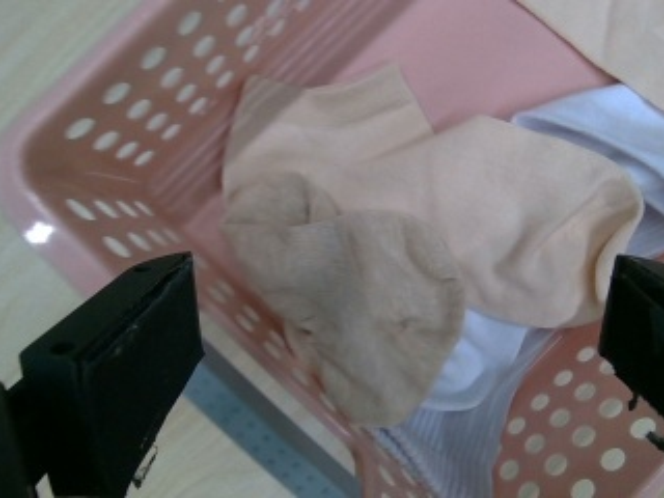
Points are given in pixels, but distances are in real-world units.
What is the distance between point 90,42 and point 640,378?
235 mm

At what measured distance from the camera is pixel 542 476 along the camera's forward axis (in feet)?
0.546

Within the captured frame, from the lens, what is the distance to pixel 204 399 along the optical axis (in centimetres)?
12.9

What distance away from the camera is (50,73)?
8.03 inches

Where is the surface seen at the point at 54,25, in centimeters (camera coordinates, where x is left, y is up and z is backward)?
(12.1, 9.7, -20.3)

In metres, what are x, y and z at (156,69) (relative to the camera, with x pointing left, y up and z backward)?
(0.054, 0.056, -0.144)

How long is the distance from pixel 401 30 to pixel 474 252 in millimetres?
108

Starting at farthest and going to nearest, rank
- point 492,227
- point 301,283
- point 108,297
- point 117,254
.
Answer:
point 492,227 → point 301,283 → point 117,254 → point 108,297

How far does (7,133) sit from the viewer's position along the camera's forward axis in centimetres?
12.6

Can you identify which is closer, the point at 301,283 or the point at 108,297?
the point at 108,297

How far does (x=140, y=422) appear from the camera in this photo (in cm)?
7.4

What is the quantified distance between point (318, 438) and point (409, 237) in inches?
3.63

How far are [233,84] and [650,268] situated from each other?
168mm

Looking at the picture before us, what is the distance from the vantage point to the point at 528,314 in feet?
0.638

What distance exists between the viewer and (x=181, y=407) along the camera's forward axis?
8.41 inches

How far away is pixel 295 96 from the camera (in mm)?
196

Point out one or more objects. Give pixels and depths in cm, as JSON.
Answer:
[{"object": "smoother beige sock", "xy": [511, 208], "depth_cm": 18.9}, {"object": "crumpled beige sock", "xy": [355, 289], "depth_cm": 16.2}]

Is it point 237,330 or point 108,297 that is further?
point 237,330
